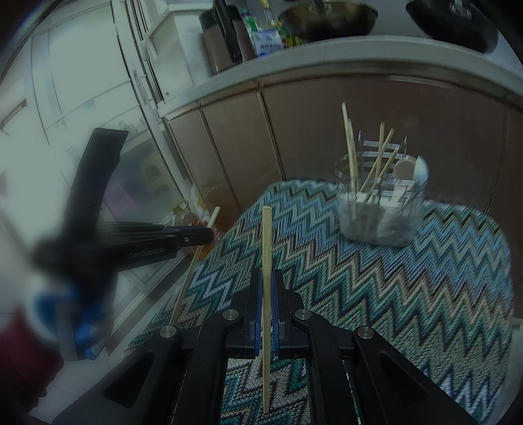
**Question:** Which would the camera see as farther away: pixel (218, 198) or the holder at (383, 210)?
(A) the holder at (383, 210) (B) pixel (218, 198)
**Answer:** (B)

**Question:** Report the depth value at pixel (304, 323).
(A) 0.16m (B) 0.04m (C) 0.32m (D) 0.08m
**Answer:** (D)

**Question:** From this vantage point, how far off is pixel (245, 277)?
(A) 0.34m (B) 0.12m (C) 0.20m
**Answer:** (A)

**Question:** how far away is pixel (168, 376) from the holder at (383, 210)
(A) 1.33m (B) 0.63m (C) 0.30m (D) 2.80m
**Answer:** (C)

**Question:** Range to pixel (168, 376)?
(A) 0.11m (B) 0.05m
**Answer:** (B)

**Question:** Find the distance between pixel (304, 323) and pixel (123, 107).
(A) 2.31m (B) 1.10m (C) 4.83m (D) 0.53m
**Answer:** (B)

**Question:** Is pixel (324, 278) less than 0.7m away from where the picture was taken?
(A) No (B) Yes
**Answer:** (B)

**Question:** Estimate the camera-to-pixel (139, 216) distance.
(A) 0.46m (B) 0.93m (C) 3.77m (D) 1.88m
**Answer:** (B)

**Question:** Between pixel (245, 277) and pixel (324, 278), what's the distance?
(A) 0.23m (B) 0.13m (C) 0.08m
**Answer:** (B)

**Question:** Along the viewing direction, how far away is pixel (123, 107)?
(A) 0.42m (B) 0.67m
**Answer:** (B)

